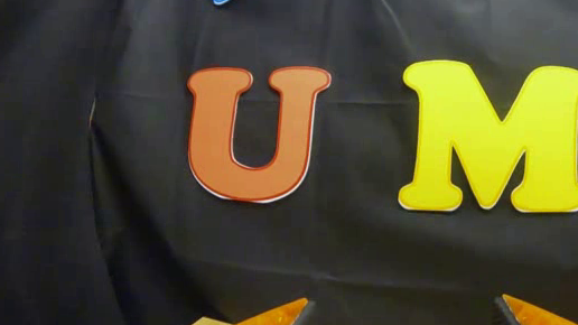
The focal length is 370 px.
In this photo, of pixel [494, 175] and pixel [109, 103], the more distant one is pixel [109, 103].
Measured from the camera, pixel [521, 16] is 47.7 centimetres away.
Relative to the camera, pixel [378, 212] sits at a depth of 56.0 centimetres.
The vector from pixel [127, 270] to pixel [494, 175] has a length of 73.6 centimetres.
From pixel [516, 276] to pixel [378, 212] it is 27.5 centimetres.
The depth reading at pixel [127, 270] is 67.3 centimetres.
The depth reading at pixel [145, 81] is 67.0 centimetres.
